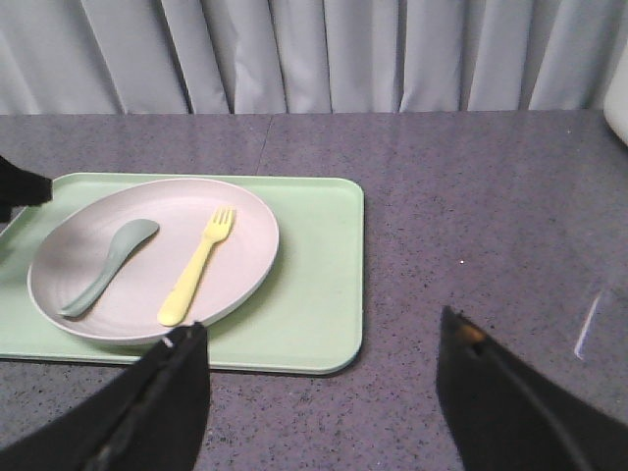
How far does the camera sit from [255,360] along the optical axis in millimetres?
383

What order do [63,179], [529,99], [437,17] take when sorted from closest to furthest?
[63,179]
[437,17]
[529,99]

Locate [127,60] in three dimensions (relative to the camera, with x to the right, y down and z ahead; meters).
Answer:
(-0.266, -0.237, 0.706)

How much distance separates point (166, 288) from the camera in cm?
44.6

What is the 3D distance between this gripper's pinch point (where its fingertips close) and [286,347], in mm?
285

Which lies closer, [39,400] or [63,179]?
[39,400]

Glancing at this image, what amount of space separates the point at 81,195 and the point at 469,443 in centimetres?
57.4

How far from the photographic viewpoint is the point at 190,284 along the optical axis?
44.8cm

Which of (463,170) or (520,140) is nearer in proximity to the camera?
(463,170)

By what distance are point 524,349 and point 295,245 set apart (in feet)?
0.741

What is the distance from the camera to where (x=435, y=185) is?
0.575 meters

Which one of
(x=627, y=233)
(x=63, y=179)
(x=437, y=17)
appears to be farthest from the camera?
(x=437, y=17)

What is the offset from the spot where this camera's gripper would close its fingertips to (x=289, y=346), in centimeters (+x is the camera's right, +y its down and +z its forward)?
(-2.0, 6.8, 27.6)

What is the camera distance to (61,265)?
0.459m

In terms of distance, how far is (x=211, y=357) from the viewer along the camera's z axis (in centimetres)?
38.7

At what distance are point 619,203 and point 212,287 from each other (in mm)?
444

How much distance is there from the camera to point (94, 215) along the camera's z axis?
506 millimetres

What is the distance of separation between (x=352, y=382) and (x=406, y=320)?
7.8 centimetres

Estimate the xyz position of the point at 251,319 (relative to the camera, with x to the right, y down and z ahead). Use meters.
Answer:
(-0.051, 0.082, 0.417)

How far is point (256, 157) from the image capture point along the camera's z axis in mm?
642

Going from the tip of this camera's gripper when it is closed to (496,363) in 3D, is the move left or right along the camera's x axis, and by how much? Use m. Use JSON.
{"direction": "right", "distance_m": 0.031}

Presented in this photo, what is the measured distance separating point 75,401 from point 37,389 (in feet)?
0.117

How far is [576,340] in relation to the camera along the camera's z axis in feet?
1.282

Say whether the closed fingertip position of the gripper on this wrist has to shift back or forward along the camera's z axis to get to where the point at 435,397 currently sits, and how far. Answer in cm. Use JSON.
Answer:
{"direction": "forward", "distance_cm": 23.9}

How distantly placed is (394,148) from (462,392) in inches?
22.48

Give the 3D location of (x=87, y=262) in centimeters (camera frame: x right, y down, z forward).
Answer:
(-21.7, 3.7, 47.3)

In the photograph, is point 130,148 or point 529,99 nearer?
point 130,148
